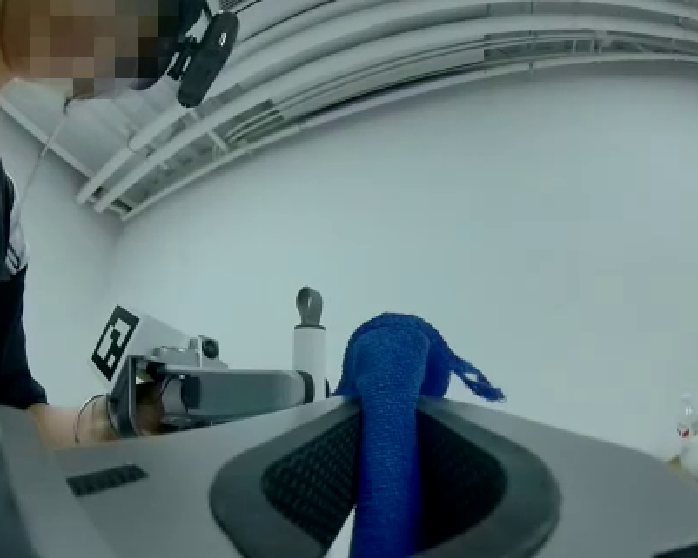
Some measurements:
The depth at the handle at (308, 346) is 178 millimeters.
The camera sees the cloth at (387, 414) at a depth of 94 millimeters.
The distance separating the handle at (308, 346) and the cloth at (387, 414) is roughly 93 millimeters.
The z-distance from the camera to the spot at (620, 155) is 719 millimeters.
The spot at (571, 412) has a depth from the camera of 552 millimeters.
Of the spot at (268, 178) and the spot at (507, 171), the more remote from the camera is the spot at (268, 178).
A string stretched from the spot at (455, 120) to the spot at (342, 277) would measure 979 millimeters.
